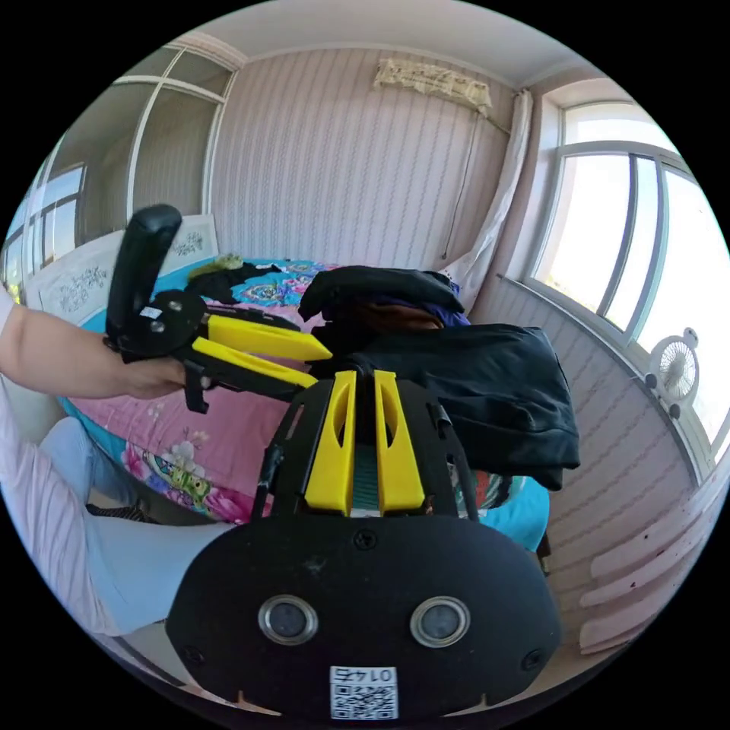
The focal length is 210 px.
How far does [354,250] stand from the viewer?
1880mm

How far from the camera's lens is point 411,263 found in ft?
6.24

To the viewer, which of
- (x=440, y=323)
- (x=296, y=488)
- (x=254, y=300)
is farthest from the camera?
(x=254, y=300)

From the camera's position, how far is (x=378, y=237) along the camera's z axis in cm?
178.2

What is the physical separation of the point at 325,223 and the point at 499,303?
5.634ft

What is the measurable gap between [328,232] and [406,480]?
2.22m

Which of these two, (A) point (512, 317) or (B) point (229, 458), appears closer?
(B) point (229, 458)

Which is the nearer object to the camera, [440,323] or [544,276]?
[440,323]

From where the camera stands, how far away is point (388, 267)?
6.392 ft

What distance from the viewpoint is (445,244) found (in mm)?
1736

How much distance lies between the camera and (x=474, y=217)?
4.970 feet

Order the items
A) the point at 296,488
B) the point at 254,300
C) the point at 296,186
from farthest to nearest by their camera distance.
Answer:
1. the point at 296,186
2. the point at 254,300
3. the point at 296,488

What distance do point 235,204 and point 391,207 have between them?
158.2 cm

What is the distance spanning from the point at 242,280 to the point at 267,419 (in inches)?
49.98

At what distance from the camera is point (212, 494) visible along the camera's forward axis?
1.202 feet

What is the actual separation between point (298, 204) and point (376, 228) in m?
0.79

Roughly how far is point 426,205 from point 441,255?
499mm

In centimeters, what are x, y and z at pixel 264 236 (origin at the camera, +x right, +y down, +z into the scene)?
(-99.8, -138.7, 179.6)

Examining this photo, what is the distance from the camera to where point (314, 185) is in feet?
4.89

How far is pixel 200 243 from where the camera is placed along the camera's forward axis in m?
1.58

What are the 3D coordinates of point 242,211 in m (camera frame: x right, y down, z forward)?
(-1.225, -1.645, 1.614)

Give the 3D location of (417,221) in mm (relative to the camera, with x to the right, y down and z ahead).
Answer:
(503, -1377, 1644)

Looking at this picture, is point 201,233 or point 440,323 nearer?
point 440,323
